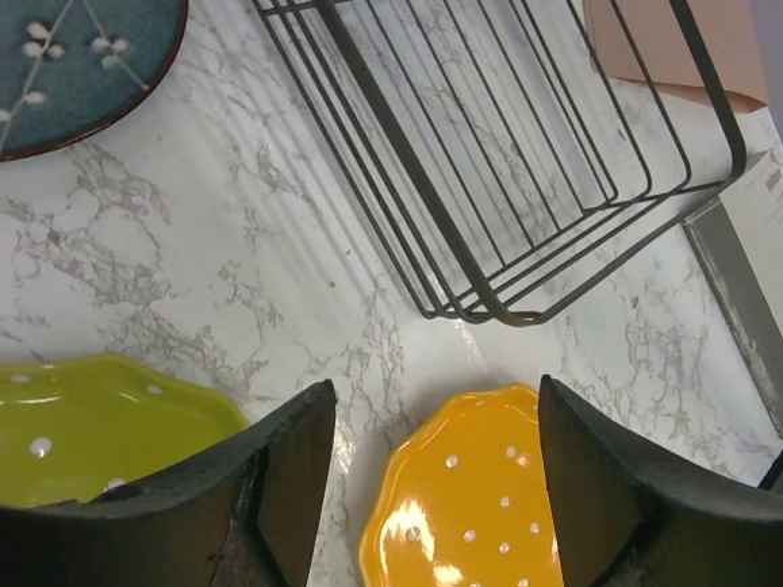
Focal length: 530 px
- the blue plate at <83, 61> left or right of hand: left
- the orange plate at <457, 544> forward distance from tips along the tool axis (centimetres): 2.2
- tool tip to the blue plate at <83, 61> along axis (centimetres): 17.4
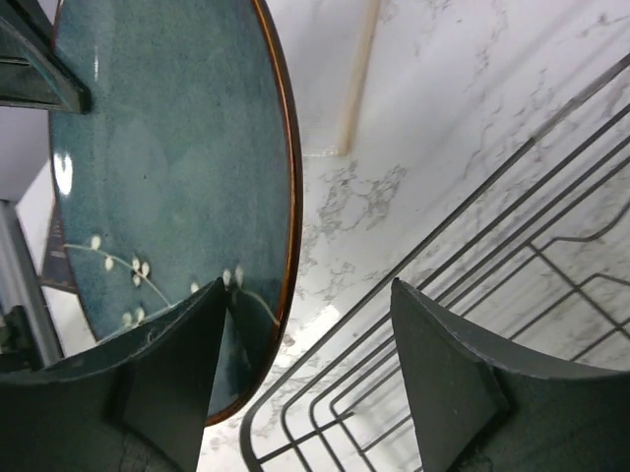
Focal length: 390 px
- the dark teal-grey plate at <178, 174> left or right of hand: left
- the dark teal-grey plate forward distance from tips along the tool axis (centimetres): 5.1
